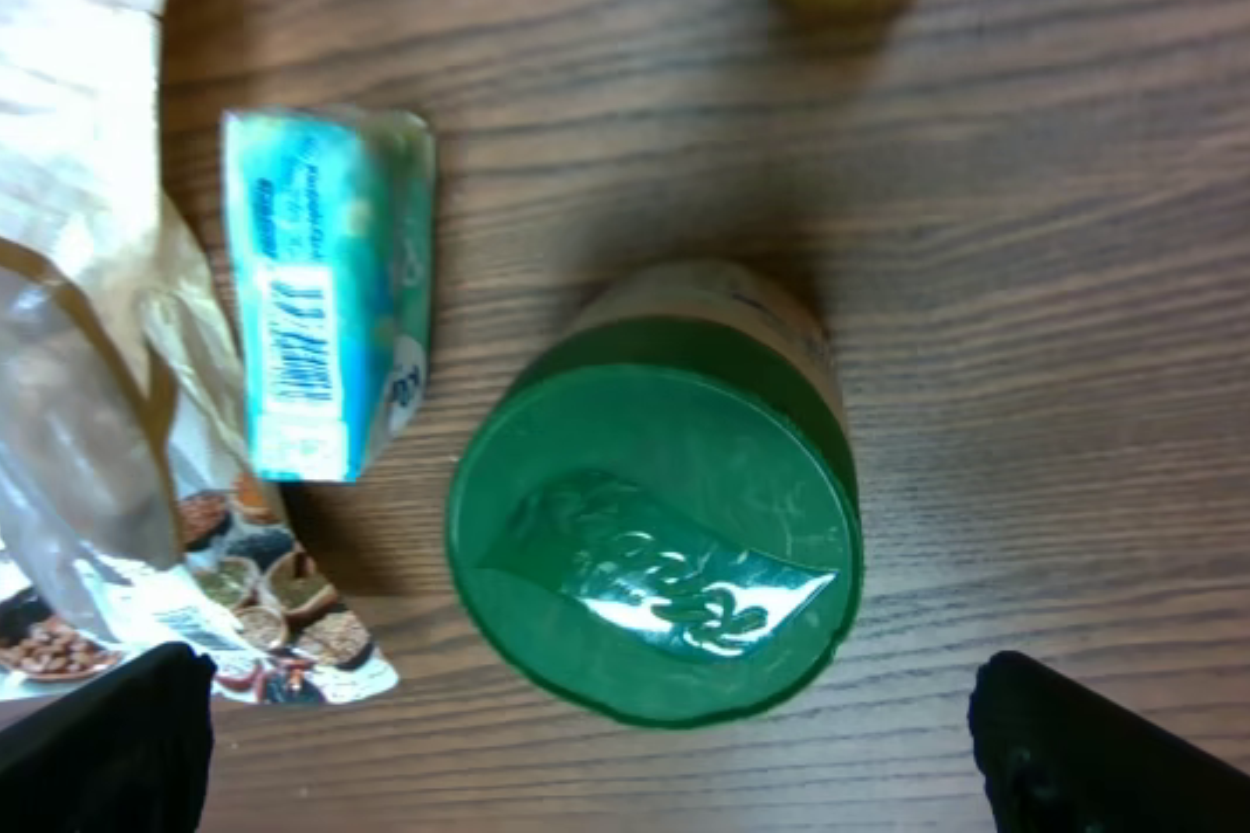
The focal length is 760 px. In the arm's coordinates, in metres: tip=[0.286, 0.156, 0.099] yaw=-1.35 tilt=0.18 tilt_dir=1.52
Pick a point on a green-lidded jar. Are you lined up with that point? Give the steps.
Green-lidded jar: pixel (656, 527)
Where the gripper would land: (639, 574)
Gap right in the image: about 0.003 m
Gap up in the image: about 0.009 m
Image right, in the arm's axes = (cos(yaw), sin(yaw)) = (cos(-1.35), sin(-1.35)) = (0.219, -0.976)
Image up, in the arm's axes = (-sin(yaw), cos(yaw)) = (0.976, 0.219)
Move = gap right * image right + gap up * image up = 0.003 * (0.219, -0.976) + 0.009 * (0.976, 0.219) = (0.009, -0.001) m
Goal = tip + move = (0.286, 0.156) + (0.009, -0.001) = (0.295, 0.155) m
Length of the move = sqrt(0.009^2 + (-0.001)^2) = 0.009 m
Lined up (within 0.02 m)? 0.009 < 0.02, so yes
